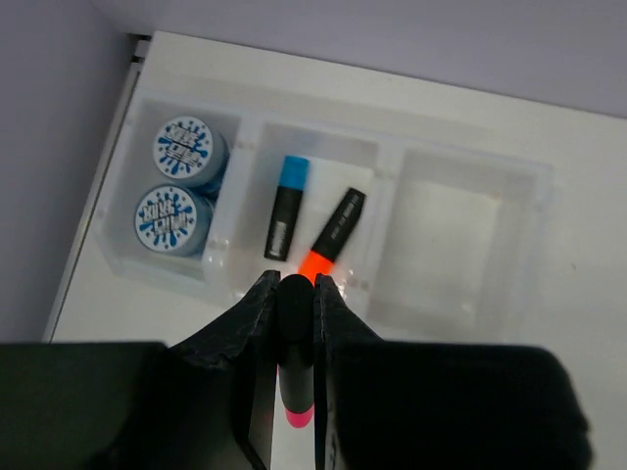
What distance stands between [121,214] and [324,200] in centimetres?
19.2

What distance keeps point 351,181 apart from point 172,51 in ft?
0.86

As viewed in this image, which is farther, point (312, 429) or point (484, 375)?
point (312, 429)

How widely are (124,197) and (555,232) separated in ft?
1.31

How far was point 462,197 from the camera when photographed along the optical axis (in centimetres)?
36.6

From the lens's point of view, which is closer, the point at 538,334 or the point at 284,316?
the point at 284,316

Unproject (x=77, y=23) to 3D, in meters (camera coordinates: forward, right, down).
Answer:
(0.409, -0.253, -0.232)

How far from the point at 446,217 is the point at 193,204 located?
23.4cm

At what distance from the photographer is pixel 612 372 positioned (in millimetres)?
330

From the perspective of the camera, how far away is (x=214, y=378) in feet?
0.16

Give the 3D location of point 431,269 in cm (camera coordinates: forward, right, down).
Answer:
(36.3, 11.1, 2.9)

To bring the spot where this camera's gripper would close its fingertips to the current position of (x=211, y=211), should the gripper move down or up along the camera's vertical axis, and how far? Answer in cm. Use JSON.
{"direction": "up", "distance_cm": 4.1}

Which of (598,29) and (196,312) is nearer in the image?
(598,29)

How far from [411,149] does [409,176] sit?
7.3 centimetres

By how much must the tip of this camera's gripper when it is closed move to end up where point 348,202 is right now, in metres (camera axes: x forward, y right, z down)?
(0.221, 0.039, -0.052)

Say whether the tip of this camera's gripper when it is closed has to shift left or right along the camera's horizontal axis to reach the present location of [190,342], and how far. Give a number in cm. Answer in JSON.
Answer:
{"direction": "left", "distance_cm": 2.0}

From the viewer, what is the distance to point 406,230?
0.37m

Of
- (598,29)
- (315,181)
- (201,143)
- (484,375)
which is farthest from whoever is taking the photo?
(315,181)

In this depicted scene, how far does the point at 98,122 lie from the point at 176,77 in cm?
11.5

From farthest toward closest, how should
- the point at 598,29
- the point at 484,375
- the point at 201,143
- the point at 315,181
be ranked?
the point at 315,181 → the point at 201,143 → the point at 598,29 → the point at 484,375

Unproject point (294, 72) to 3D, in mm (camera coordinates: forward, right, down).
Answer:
(413, -21, -178)

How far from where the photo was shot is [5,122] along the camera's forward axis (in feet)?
1.20

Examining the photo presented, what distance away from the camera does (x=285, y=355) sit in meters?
0.11

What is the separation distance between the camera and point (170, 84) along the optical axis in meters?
0.44

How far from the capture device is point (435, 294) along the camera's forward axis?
1.180 ft

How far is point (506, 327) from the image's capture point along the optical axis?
283 mm

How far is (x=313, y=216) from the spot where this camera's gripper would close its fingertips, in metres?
0.24
